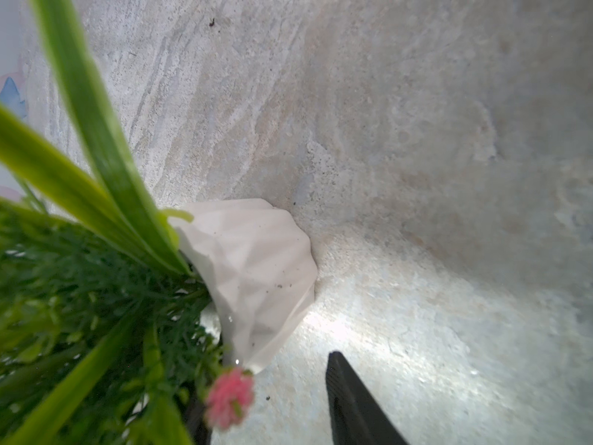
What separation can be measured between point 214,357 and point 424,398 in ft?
0.373

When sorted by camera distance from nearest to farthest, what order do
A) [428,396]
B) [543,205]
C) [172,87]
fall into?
1. [543,205]
2. [428,396]
3. [172,87]

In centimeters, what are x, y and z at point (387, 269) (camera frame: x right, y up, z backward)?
(4.6, -2.2, -13.2)

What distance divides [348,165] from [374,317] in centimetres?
7.7

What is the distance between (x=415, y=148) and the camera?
12.0 cm

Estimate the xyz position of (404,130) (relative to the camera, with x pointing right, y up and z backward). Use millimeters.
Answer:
(50, 40, -121)

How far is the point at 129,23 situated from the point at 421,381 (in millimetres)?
308

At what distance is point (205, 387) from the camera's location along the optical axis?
0.074m

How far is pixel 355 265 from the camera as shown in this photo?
5.44 inches

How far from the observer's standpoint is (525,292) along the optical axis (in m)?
0.110

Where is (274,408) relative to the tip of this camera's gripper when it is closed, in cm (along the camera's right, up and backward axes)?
(-0.9, -7.0, -7.8)

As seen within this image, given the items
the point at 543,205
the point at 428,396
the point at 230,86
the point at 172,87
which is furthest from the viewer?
the point at 172,87

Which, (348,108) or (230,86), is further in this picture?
(230,86)

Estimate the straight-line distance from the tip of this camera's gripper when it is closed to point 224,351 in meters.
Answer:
0.025

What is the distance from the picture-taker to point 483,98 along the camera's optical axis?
0.108 metres

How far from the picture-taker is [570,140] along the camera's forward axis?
10.0 cm

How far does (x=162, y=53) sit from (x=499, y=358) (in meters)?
0.267

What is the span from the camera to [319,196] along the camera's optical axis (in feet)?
0.467

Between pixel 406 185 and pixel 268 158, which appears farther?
pixel 268 158

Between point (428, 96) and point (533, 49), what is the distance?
35 millimetres

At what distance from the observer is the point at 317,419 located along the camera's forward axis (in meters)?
0.159

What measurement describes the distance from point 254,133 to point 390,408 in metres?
0.165

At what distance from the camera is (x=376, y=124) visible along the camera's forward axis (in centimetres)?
12.6

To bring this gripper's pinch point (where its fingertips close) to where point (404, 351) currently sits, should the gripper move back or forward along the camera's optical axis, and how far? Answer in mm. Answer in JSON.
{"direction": "forward", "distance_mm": 37}

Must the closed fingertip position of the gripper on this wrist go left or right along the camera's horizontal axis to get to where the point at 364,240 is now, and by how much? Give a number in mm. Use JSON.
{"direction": "right", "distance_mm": 42}

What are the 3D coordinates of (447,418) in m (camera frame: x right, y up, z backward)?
(0.073, -0.089, -0.128)

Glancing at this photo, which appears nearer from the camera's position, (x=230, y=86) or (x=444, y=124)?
(x=444, y=124)
